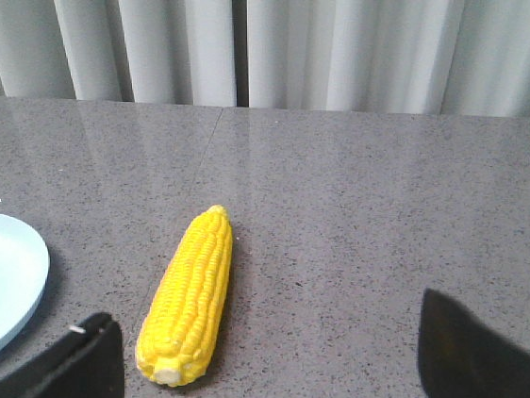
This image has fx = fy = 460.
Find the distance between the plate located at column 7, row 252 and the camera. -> 40.9 centimeters
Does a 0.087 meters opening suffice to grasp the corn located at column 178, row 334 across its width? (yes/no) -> Yes
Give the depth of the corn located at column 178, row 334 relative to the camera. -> 28.8 centimeters
